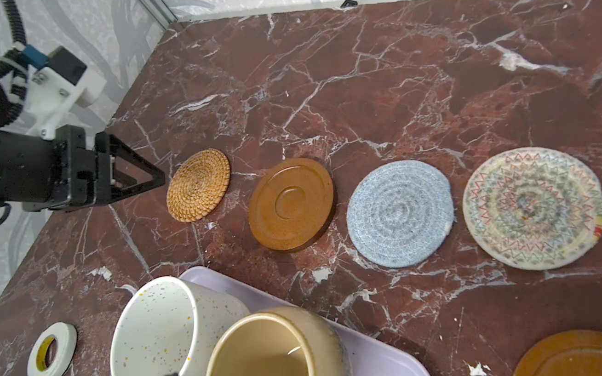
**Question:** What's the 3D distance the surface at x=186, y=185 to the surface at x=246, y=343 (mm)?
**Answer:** about 279 millimeters

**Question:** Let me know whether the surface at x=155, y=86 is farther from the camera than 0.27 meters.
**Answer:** yes

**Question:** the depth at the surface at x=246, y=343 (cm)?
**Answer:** about 23.6 centimeters

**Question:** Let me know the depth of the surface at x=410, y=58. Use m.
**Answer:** about 0.388 meters

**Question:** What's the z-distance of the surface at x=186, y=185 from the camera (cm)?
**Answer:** about 46.2 centimeters

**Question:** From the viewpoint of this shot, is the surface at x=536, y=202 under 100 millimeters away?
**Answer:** no

